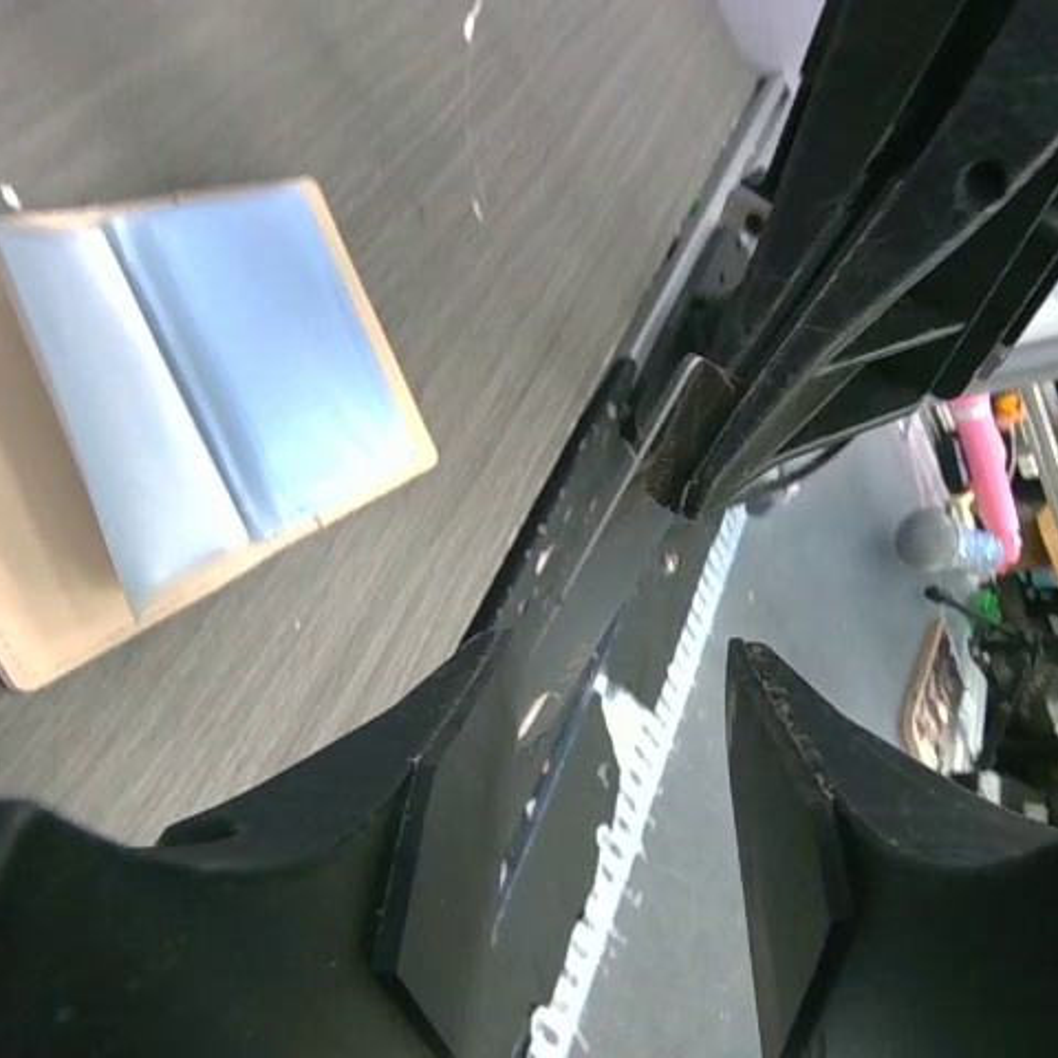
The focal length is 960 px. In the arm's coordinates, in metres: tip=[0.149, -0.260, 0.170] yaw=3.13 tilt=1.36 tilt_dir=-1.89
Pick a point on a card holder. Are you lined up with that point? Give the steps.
Card holder: at (100, 422)
Spot straight below the gripper: (99, 722)
Gap right in the picture ~ -0.022 m
Gap up in the picture ~ 0.070 m
Picture right, in the arm's axes = (cos(yaw), sin(yaw)) = (cos(3.13), sin(3.13)) = (-1.000, 0.012)
Picture up, in the arm's axes = (-sin(yaw), cos(yaw)) = (-0.012, -1.000)
Move = gap right * picture right + gap up * picture up = -0.022 * (-1.000, 0.012) + 0.070 * (-0.012, -1.000) = (0.021, -0.070) m
Goal = tip + move = (0.149, -0.260) + (0.021, -0.070) = (0.170, -0.330) m
Length of the move = sqrt(0.021**2 + (-0.070)**2) = 0.073 m
Lined up (within 0.02 m)? 0.073 >= 0.02, so no
